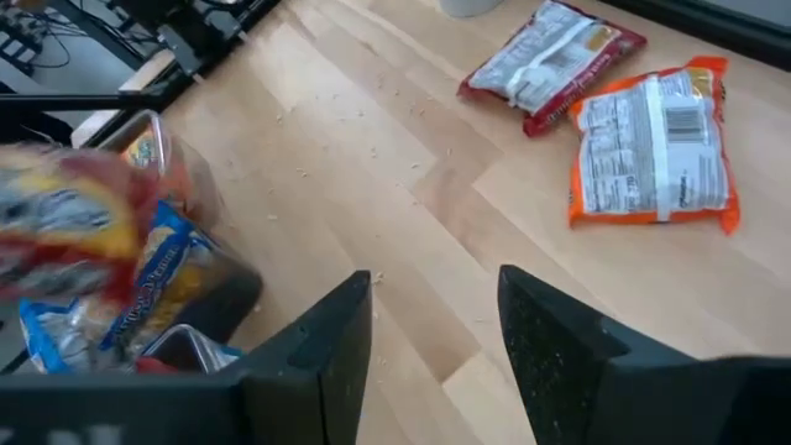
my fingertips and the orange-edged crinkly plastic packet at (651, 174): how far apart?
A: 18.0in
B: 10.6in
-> B
